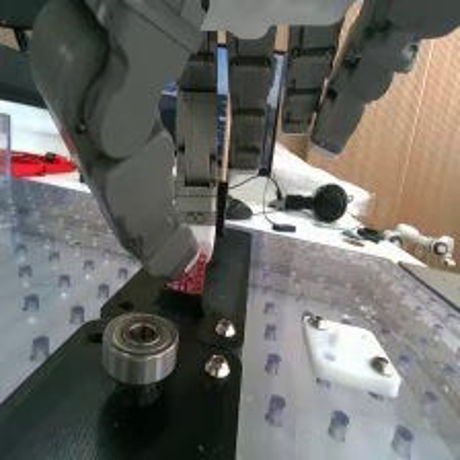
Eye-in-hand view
Compared with the white bracket at pixel (x=352, y=356), which side is the black plate at pixel (x=77, y=395) on in the image, left or right?
left
in this photo, which way does the white bracket at pixel (x=352, y=356) have to slide to end up at the round metal bearing at pixel (x=140, y=348): right or left?
left
Would the round metal bearing at pixel (x=140, y=348) be too wide to fit between fingers spread 2 in apart?
No
Measured from the camera, is the round metal bearing at pixel (x=140, y=348) closer or farther than the white bracket at pixel (x=352, y=356)?
closer
If a person carried the white bracket at pixel (x=352, y=356) to the black plate at pixel (x=77, y=395), would they be moving it farther from the camera or closer to the camera?
closer
